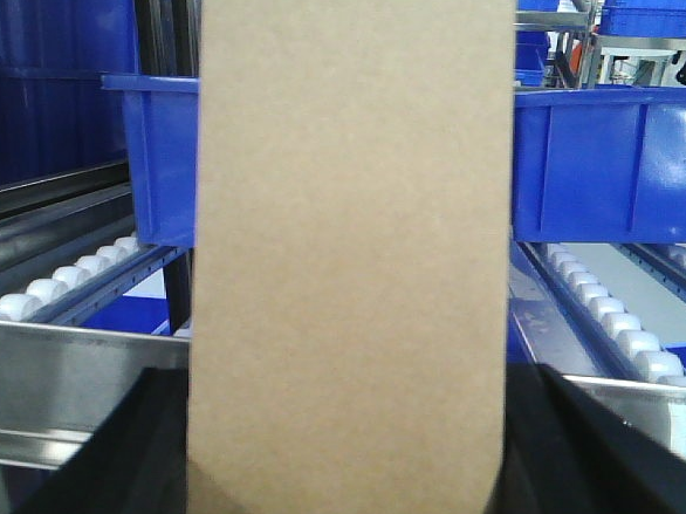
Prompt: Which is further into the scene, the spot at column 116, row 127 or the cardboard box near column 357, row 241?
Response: the spot at column 116, row 127

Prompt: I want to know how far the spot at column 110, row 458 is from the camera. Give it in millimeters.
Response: 82 millimeters

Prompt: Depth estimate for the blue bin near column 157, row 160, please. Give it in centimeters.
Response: 59.3 centimeters

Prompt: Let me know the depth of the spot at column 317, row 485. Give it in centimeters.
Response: 9.0 centimeters

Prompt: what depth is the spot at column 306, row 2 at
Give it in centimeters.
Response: 8.7 centimeters

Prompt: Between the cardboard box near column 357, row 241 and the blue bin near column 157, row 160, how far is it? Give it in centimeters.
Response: 55.0 centimeters

